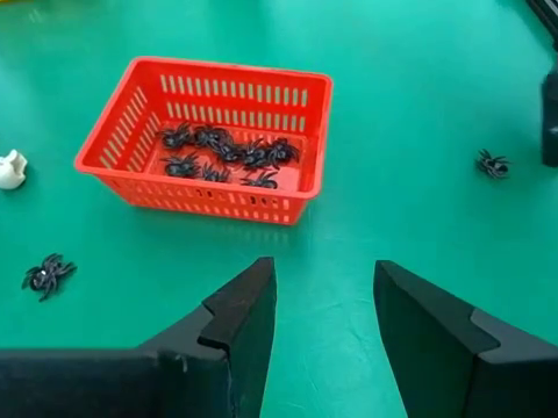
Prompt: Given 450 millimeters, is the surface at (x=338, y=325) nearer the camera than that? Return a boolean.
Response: True

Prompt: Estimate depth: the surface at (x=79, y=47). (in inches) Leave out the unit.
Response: 15.7

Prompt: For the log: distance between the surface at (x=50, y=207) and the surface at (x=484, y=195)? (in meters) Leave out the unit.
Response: 0.337

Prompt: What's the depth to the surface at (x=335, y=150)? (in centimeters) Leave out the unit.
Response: 32.2

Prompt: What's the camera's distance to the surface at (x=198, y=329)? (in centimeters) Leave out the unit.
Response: 6.5

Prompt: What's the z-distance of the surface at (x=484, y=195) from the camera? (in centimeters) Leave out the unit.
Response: 29.5

